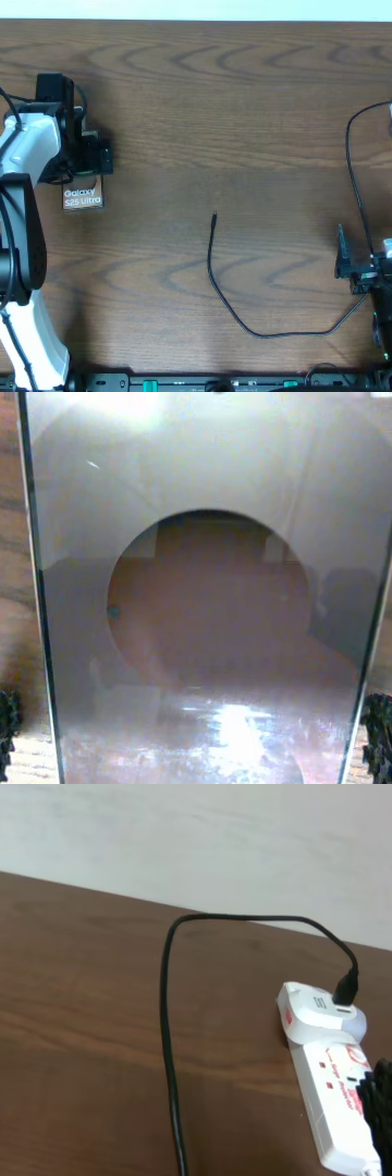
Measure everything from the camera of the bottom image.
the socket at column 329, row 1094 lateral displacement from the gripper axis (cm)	right 12.7
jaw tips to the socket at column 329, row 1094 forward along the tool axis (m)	0.157
